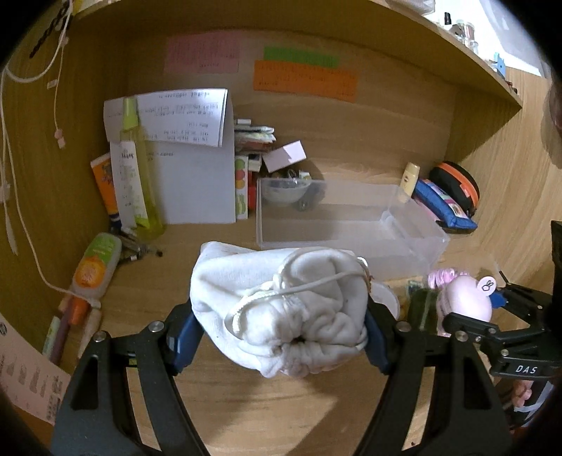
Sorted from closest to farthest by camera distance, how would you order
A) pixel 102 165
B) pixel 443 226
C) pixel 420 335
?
pixel 420 335 → pixel 102 165 → pixel 443 226

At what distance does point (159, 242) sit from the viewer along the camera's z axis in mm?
295

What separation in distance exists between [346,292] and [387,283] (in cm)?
22.2

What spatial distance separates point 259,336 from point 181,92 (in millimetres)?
260

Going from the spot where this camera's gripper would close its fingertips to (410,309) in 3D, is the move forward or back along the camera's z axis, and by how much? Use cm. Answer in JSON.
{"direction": "forward", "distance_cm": 7.7}

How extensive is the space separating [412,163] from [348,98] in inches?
8.30

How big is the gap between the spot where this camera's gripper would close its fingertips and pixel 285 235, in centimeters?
20.7

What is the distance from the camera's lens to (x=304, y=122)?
1.275 feet

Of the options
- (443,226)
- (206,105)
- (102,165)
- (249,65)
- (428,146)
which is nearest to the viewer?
(206,105)

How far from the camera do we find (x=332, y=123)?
39.5 cm

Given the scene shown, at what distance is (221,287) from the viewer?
7.8cm

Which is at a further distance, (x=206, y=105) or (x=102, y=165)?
(x=102, y=165)

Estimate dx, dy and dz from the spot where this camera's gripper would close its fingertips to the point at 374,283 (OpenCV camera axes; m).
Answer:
(0.105, 0.028, 0.088)

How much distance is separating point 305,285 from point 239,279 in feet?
0.080

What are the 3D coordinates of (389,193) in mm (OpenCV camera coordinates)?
(202, -62, 364)

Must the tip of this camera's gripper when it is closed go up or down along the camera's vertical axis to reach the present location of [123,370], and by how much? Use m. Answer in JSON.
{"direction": "down", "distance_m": 0.022}

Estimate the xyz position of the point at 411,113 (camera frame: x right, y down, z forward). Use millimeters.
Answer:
(305, -264, 387)

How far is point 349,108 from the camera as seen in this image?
37.8 cm

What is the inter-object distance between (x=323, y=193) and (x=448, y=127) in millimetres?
437

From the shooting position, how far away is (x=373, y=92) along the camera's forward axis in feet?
1.174

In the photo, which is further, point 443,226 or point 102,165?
point 443,226

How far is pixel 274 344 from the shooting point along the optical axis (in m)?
0.068

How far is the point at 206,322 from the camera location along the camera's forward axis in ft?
0.254

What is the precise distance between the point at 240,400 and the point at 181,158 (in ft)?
1.008

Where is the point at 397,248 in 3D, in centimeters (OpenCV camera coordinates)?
(13.9, 2.6, 23.2)

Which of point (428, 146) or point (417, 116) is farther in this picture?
point (428, 146)

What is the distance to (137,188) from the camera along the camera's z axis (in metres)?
0.248
